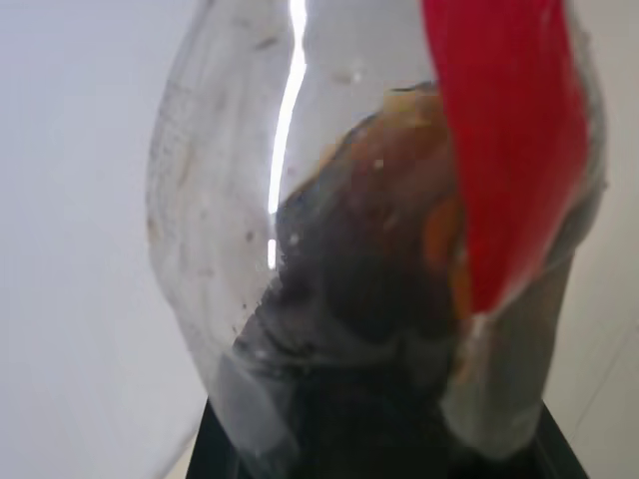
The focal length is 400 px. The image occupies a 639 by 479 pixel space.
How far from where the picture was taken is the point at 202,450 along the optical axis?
6.7cm
